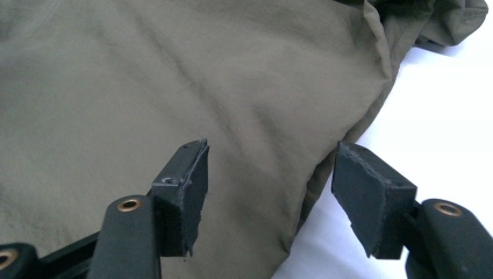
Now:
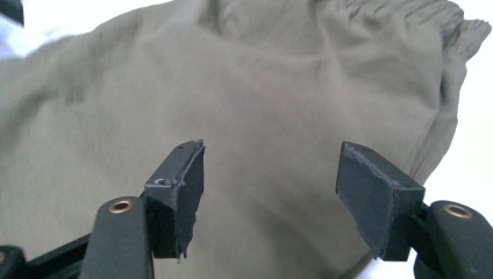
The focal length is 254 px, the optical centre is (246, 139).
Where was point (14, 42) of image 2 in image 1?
out of view
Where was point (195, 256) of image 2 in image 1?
hidden
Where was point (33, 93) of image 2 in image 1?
out of view
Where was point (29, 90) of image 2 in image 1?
out of view
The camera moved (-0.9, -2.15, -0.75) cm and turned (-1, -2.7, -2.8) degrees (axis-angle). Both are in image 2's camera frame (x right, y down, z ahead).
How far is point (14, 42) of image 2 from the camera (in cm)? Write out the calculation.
In image 1: out of view, so can't triangulate
Depth by eye ≈ 26.6 cm
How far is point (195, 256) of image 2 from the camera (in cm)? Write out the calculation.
In image 1: hidden, so can't triangulate
Depth by eye ≈ 13.7 cm
